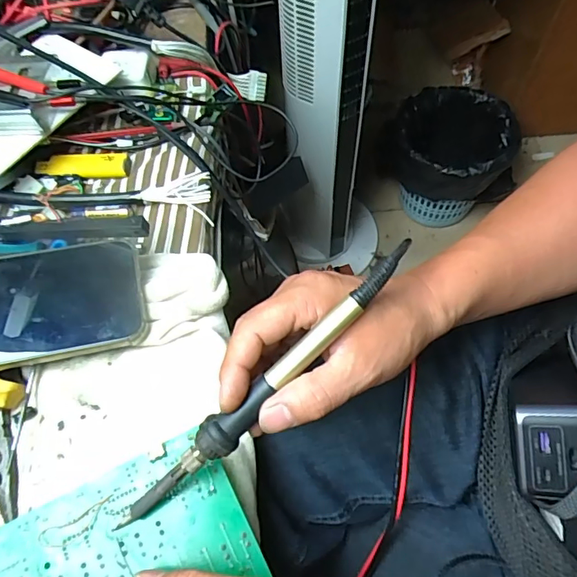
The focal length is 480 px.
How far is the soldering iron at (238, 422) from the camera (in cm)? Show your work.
Opposite edges: (119, 528), (409, 238)
True size across the line of sight ≈ 22.8 cm
Size in pixels = √((409 - 119)² + (528 - 238)²) = 410 px
Distance from the camera = focal length · true size / size in pixels = 480 · 22.8 / 410 = 26.7 cm
